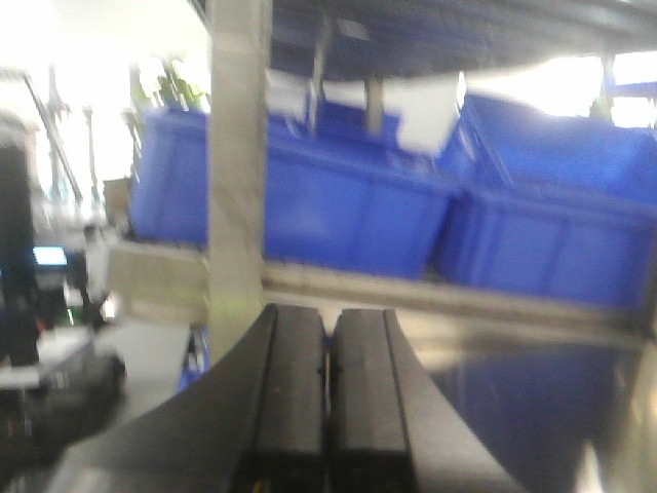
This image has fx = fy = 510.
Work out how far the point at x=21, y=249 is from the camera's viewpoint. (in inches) Somewhere near 46.9 inches.
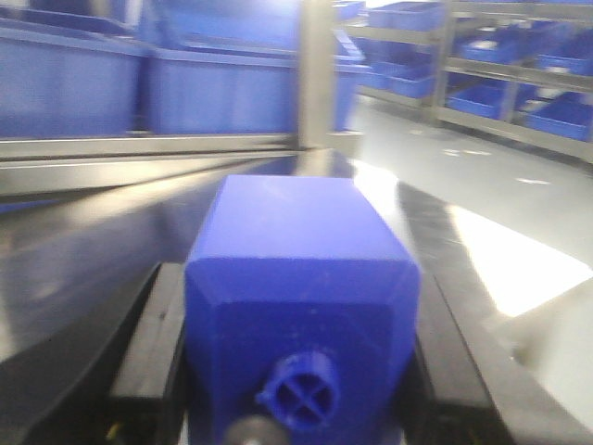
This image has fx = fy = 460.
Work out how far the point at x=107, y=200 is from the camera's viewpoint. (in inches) Somewhere near 26.8 inches.
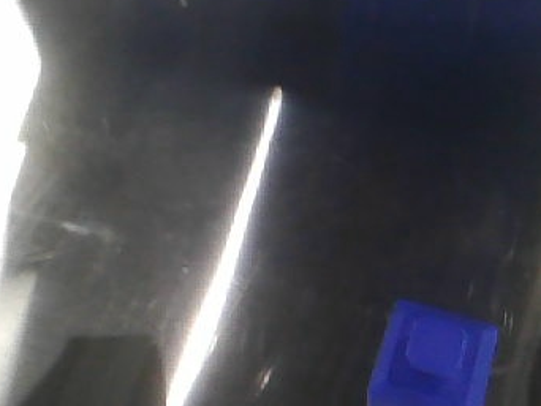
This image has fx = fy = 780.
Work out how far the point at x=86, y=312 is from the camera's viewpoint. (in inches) Somewhere near 16.2 inches.
